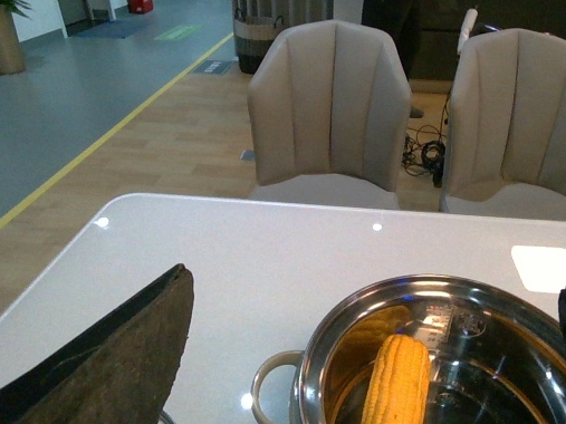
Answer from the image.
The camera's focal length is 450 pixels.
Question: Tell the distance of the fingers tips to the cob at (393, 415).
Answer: That's about 268 millimeters.

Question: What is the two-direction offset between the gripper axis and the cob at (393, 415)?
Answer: Move the gripper 35 millimeters right and 236 millimeters down.

